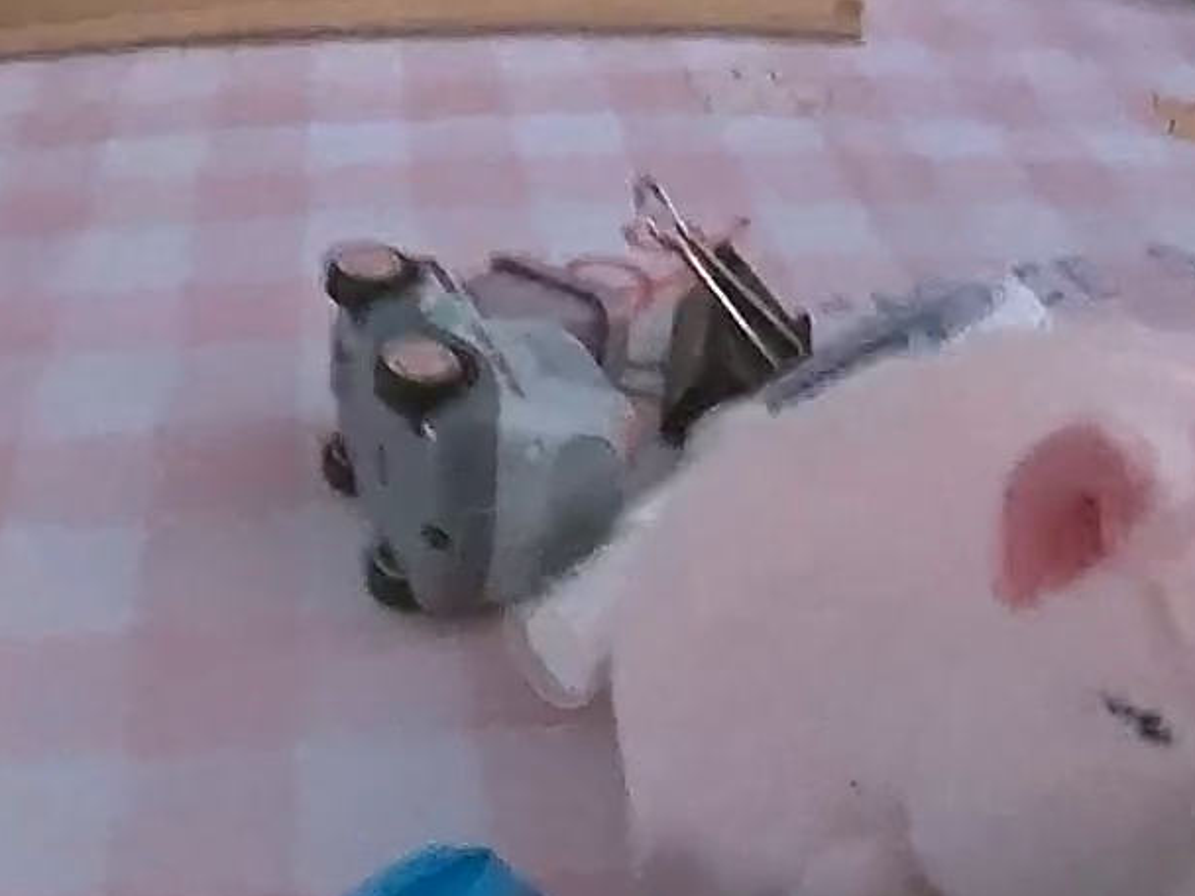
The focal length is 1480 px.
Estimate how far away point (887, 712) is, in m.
0.133
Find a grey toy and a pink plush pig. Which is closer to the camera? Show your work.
Grey toy: pixel (484, 441), depth ≈ 20.8 cm
Pink plush pig: pixel (1019, 653), depth ≈ 11.8 cm
Compare the depths: 11.8 < 20.8
Answer: pink plush pig
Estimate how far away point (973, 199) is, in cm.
33.2
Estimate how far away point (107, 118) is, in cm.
37.4
